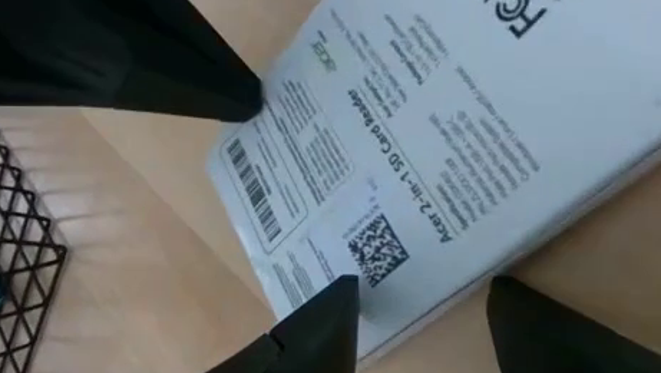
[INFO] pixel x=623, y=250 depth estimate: 8.7 centimeters
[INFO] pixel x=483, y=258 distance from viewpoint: 9.3 centimeters
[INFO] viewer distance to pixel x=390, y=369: 12.0 centimeters
